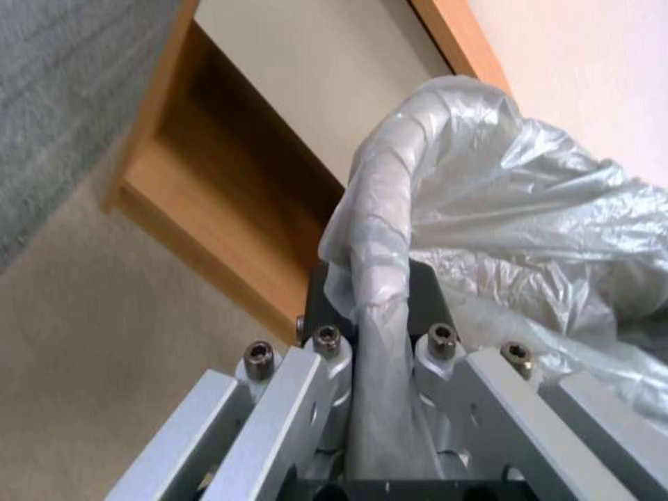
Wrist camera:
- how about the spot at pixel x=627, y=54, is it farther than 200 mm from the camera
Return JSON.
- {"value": true}
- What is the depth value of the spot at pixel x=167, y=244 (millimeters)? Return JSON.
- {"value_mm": 501}
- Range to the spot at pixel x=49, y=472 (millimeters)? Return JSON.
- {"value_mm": 339}
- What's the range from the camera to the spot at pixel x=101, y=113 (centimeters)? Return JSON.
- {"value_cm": 51.7}
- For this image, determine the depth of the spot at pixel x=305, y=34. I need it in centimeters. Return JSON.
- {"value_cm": 30.3}
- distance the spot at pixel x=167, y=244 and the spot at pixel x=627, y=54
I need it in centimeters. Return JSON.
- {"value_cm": 79.6}
